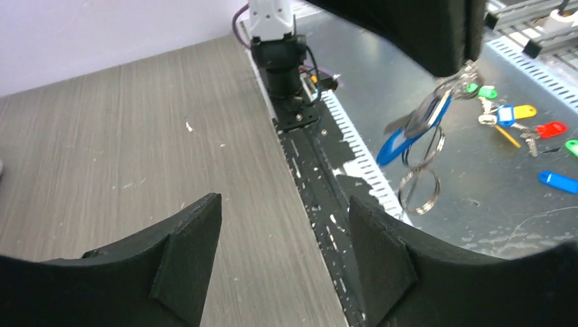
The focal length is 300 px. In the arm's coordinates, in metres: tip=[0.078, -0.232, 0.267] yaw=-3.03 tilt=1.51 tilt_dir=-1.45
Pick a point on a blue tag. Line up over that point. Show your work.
Blue tag: at (557, 180)
Spot straight below the gripper: (318, 305)
Gap right in the picture ≈ 0.337 m
Gap up in the picture ≈ 0.147 m
Picture right, in the arm's axes = (cos(yaw), sin(yaw)) = (cos(-3.03), sin(-3.03)) = (-0.994, -0.111)
Picture up, in the arm's axes = (-sin(yaw), cos(yaw)) = (0.111, -0.994)
Move = gap right · picture right + gap up · picture up = 0.337 · (-0.994, -0.111) + 0.147 · (0.111, -0.994) = (-0.319, -0.184) m
Goal = tip + move = (0.078, -0.232) + (-0.319, -0.184) = (-0.241, -0.416) m
Distance to move = √((-0.319)² + (-0.184)²) = 0.368 m
Lined up already (within 0.02 m)? 0.368 ≥ 0.02, so no
